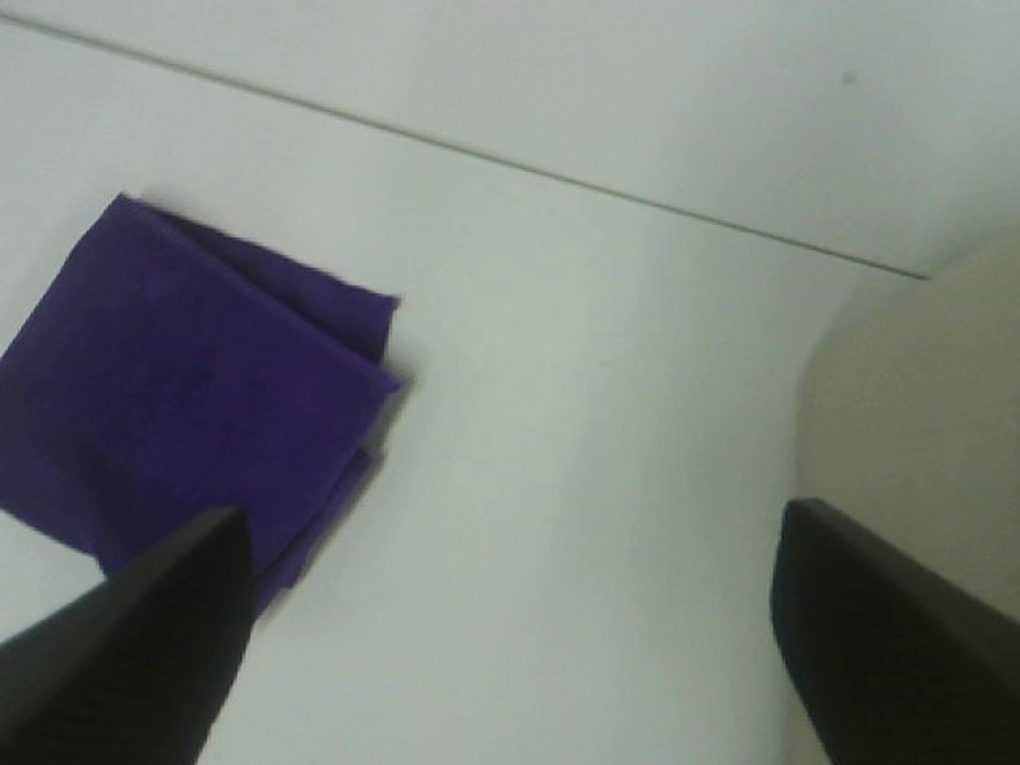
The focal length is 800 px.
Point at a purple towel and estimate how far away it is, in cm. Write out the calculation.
Pixel: (177, 400)
Endpoints: (11, 343), (365, 479)
Size in pixels = sqrt((365 - 11)**2 + (479 - 343)**2) = 379 px
Real size ~ 16.9 cm
Distance from the camera = focal length * real size / size in pixels = 800 * 16.9 / 379 = 35.7 cm
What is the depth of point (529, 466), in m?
0.382
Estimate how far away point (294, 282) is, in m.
0.385
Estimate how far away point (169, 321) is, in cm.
36.6
